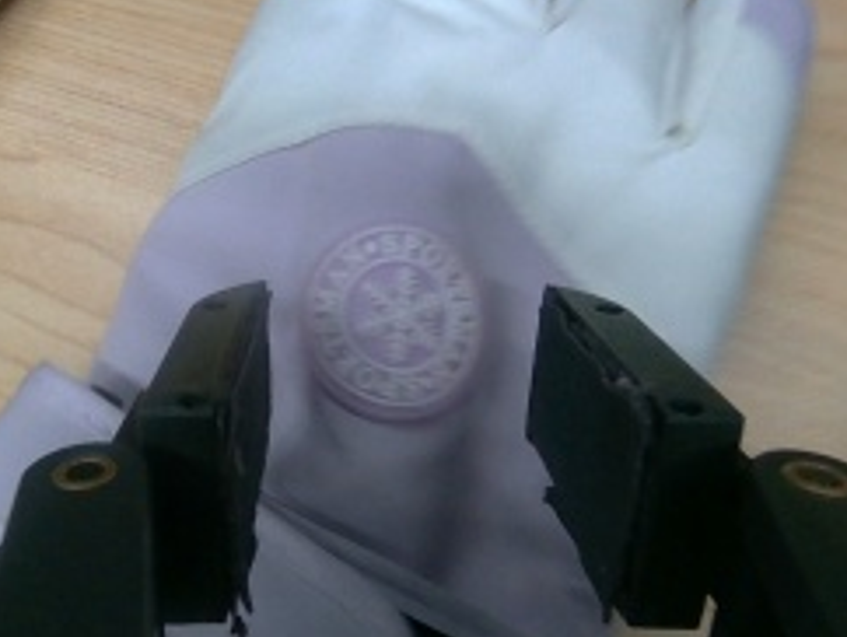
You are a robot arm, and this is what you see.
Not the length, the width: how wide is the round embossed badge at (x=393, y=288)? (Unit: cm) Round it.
2 cm
